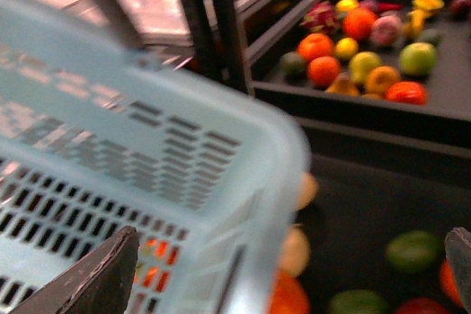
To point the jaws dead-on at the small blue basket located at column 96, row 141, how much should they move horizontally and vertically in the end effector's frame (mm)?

157 to the left, 79 down

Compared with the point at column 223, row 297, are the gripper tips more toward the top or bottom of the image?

top

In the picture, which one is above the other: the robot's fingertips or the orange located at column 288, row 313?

the robot's fingertips

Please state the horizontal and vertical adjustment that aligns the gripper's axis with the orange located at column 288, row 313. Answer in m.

0.028 to the right, 0.319 down

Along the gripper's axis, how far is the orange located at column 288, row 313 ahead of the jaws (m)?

0.214

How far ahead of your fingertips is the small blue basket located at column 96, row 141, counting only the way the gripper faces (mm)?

213

